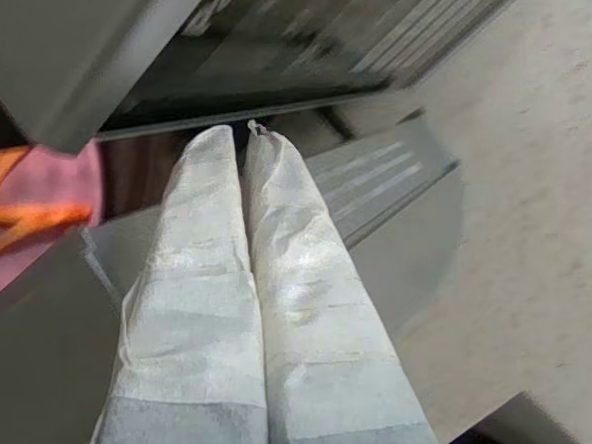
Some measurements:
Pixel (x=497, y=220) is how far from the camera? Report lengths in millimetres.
367 millimetres
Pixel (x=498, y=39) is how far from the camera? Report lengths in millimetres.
346 millimetres
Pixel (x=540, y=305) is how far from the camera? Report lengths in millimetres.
370 millimetres
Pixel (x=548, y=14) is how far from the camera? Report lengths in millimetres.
336 millimetres
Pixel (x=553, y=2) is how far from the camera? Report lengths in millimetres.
334 millimetres
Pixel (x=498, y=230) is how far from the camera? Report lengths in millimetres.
368 millimetres
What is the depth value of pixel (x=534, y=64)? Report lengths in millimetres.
343 millimetres
